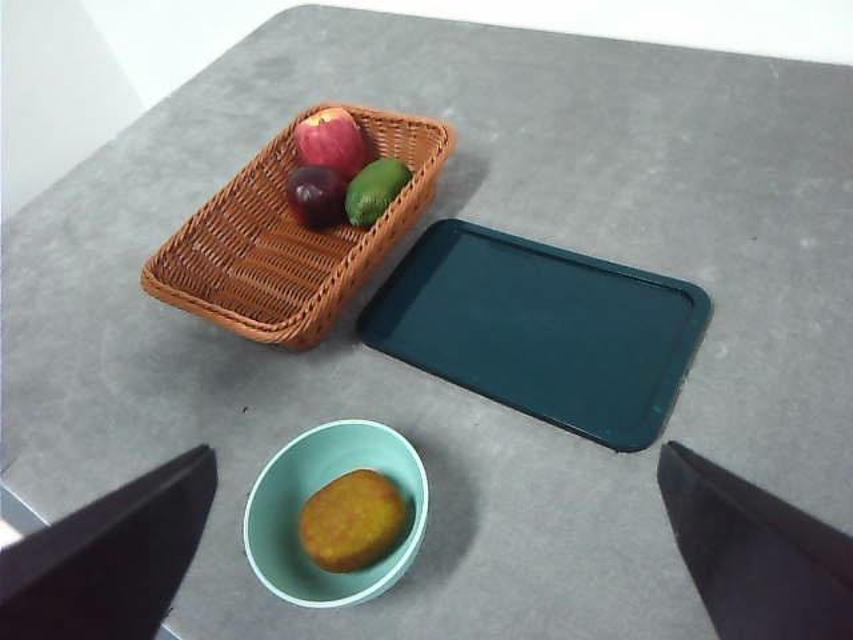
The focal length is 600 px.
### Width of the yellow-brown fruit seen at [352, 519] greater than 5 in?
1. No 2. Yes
1.

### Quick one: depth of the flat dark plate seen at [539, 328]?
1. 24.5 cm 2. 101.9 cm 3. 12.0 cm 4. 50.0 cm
4.

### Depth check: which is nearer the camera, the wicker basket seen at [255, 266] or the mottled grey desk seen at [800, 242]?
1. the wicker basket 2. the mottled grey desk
2.

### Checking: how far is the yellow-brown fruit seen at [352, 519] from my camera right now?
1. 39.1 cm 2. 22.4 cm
1.

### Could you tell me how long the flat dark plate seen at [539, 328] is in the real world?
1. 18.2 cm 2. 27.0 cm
2.

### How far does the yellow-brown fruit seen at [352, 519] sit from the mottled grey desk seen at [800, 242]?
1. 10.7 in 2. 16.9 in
2.

